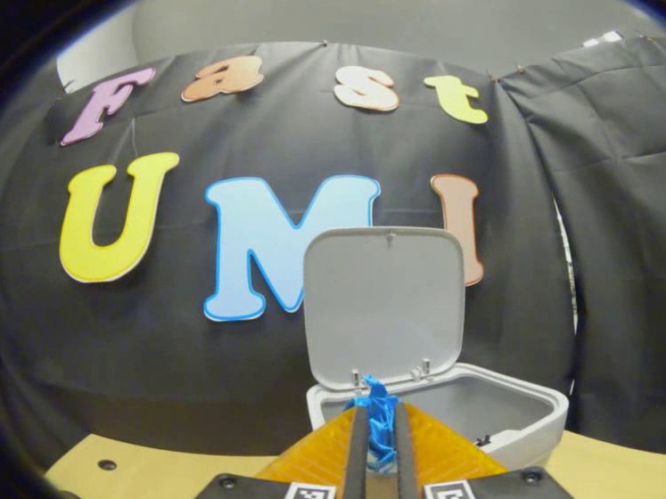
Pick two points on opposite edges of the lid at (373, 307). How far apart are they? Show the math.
True span ≈ 20.5 cm
Edge pixels: (304, 311), (464, 302)
Span in the image = √((464 − 304)² + (311 − 302)²) = 160 px
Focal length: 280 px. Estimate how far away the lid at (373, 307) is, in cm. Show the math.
Distance = focal length × true span ÷ span in the image = 280 × 20.5 ÷ 160 = 35.9 cm
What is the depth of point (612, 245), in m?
0.559
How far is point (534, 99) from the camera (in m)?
0.742
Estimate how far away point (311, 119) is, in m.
0.593
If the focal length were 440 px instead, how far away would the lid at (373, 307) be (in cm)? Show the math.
Distance = focal length × true span ÷ span in the image = 440 × 20.5 ÷ 160 = 56.4 cm
